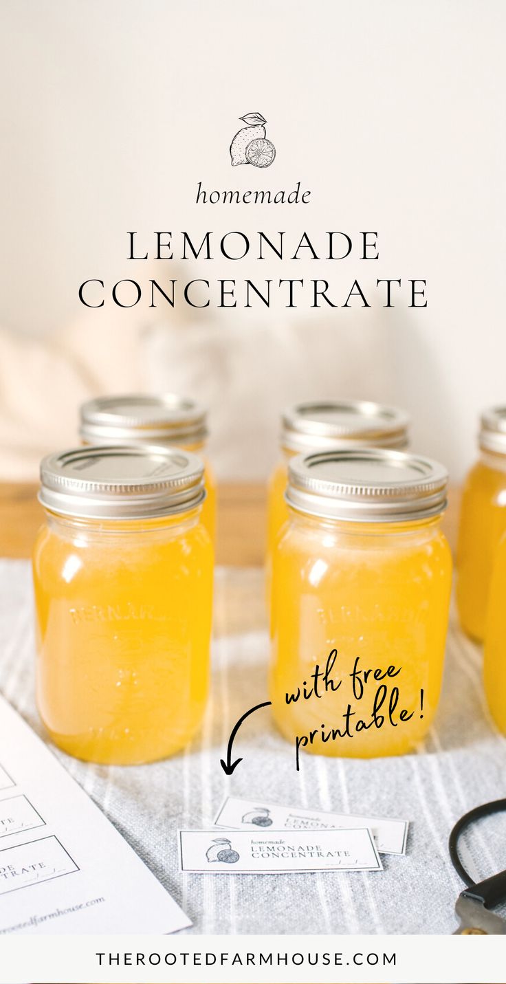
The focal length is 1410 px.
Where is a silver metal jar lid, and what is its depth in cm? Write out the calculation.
Pixel: (121, 482)
Edges: (40, 482), (202, 480)
Size in the image = √((202 − 40)² + (482 − 480)²) = 162 px
Real size ≈ 7.0 cm
Distance = focal length × real size / size in the image = 1410 × 7.0 / 162 = 60.9 cm
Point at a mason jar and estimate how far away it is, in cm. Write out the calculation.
Pixel: (122, 602)
Edges: (122, 445), (122, 762)
Size in the image = 762 − 445 = 317 px
Real size ≈ 13.8 cm
Distance = focal length × real size / size in the image = 1410 × 13.8 / 317 = 61.4 cm
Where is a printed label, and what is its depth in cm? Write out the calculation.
Pixel: (278, 851)
Edges: (179, 851), (376, 851)
Size in the image = 376 − 179 = 197 px
Real size ≈ 8.0 cm
Distance = focal length × real size / size in the image = 1410 × 8.0 / 197 = 57.3 cm
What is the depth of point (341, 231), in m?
0.641
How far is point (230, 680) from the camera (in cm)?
71.1
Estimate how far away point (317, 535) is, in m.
0.627
